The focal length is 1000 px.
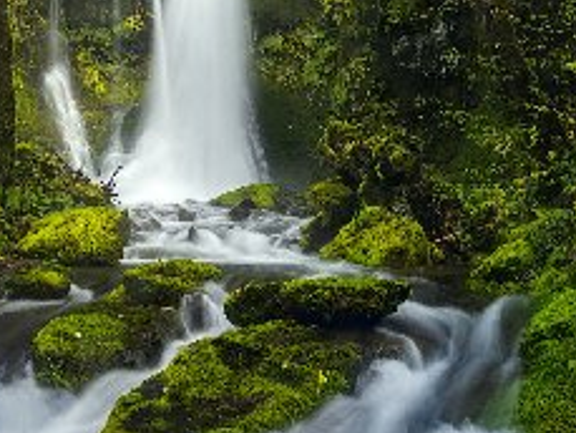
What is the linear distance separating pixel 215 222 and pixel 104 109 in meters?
8.94

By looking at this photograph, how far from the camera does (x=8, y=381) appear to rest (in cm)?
802

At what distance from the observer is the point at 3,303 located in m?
10.2

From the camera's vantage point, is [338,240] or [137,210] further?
[137,210]

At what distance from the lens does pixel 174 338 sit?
8.91m

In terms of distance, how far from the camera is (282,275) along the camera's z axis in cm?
1210

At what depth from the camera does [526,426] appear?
6729 millimetres

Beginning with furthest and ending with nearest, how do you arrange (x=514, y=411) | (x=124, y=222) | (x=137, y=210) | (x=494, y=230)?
(x=137, y=210)
(x=124, y=222)
(x=494, y=230)
(x=514, y=411)

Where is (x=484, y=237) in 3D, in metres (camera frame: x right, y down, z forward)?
(2.24, 0.25, 12.25)

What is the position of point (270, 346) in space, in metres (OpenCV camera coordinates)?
(-0.14, 0.99, 7.74)

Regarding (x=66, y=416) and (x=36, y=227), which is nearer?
(x=66, y=416)

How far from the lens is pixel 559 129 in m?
11.9

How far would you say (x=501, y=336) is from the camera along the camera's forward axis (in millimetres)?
8641

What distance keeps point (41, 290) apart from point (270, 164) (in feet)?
42.7

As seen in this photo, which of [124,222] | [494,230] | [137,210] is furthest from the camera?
[137,210]

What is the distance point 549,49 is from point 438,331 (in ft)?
16.1

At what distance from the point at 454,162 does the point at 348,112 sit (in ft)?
10.1

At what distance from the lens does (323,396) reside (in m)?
7.22

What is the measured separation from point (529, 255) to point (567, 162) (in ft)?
3.91

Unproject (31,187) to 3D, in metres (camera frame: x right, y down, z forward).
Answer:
(-3.55, -0.41, 13.65)

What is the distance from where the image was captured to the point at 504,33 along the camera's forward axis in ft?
40.9

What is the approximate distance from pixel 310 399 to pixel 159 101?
61.3 ft

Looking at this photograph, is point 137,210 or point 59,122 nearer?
point 137,210
